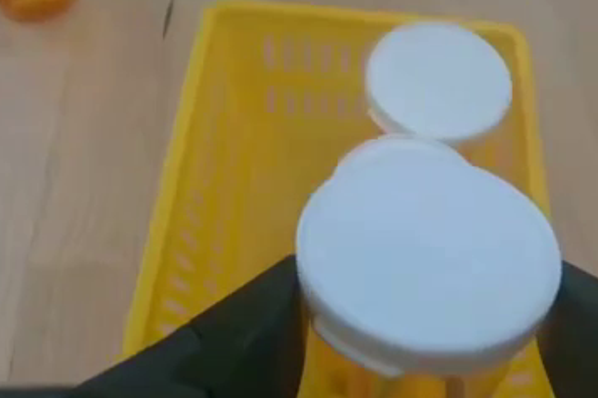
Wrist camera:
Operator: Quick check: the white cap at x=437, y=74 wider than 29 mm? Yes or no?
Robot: yes
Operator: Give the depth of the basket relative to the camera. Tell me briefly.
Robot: It's 213 mm away.
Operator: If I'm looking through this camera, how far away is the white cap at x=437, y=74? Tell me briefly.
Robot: It's about 152 mm away.
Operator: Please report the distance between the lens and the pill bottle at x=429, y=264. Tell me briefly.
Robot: Looks like 92 mm.
